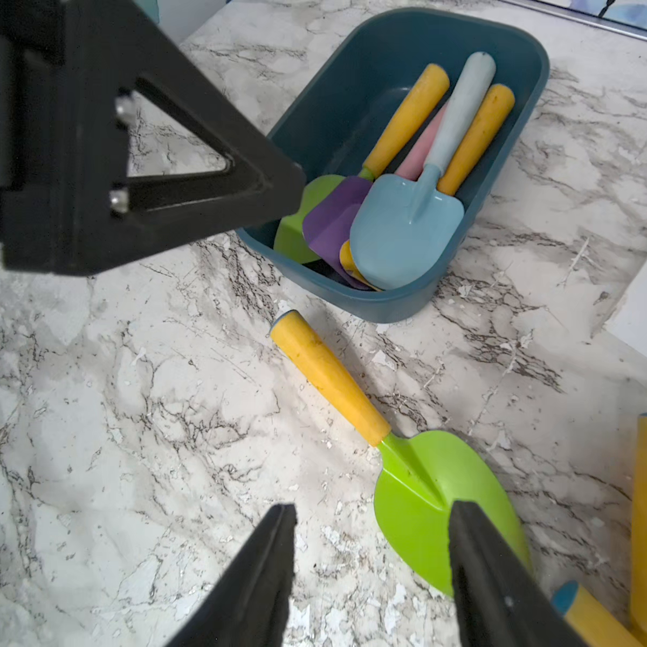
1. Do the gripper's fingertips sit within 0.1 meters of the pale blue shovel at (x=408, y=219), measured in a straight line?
No.
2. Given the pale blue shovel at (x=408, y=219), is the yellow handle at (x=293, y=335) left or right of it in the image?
Left.
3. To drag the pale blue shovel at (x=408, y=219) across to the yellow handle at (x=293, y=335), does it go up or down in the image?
Down.
